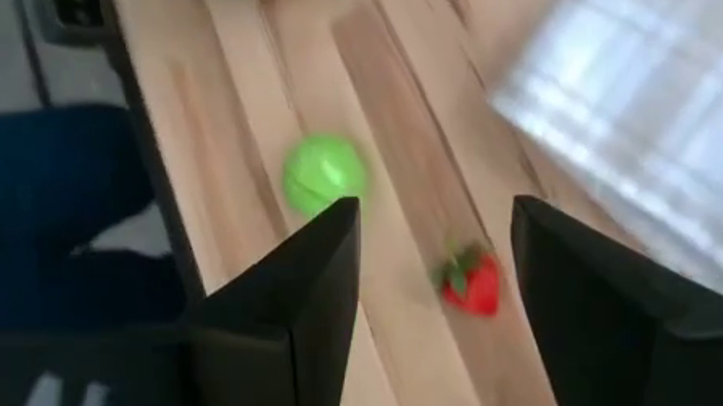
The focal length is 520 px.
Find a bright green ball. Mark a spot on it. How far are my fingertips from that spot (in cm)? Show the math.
Where the fingertips would meet: at (443, 217), depth ≈ 10.9 cm
Bright green ball: at (322, 174), depth ≈ 29.5 cm
Forward = object depth − fingertip depth = 29.5 − 10.9 = 18.6 cm
Right of the fingertips ≈ -5.0 cm
Down from the fingertips ≈ 0.7 cm
Total distance = √(forward² + right² + down²) = √(18.6² + (-5.0)² + 0.7²) = 19.3 cm
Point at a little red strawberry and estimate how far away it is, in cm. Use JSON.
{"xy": [472, 284], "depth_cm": 26.3}
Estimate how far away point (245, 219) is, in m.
0.372
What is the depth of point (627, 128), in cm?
23.3
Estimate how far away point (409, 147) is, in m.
0.311
